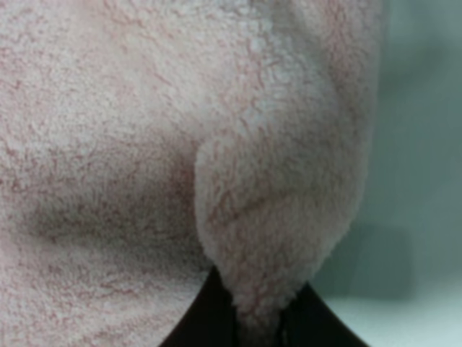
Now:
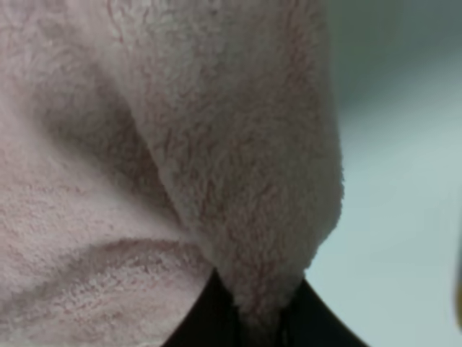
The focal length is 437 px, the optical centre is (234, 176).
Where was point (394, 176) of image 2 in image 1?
out of view
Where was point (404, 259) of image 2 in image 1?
out of view
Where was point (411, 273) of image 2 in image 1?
out of view
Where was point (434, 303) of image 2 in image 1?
out of view
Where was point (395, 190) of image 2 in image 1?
out of view
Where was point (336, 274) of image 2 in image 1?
out of view
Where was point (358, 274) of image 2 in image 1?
out of view
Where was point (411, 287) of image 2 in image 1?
out of view
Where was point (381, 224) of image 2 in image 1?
out of view
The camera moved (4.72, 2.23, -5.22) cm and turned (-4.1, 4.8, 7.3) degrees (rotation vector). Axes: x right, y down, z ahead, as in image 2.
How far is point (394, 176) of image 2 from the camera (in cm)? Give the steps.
Match in image 1: out of view, so can't triangulate
Depth by eye ≈ 17.4 cm
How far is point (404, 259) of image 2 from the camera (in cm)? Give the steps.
Match in image 1: out of view, so can't triangulate
Depth by eye ≈ 18.5 cm
